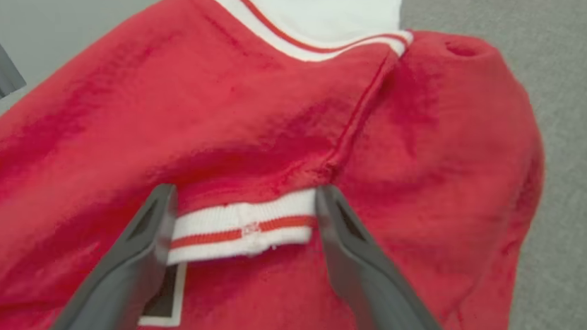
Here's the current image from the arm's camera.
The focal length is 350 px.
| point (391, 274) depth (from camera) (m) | 0.077 |
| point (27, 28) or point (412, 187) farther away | point (27, 28) |
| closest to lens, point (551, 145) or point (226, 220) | point (226, 220) |
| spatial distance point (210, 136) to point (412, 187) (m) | 0.066 |
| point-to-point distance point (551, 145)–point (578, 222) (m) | 0.043 |
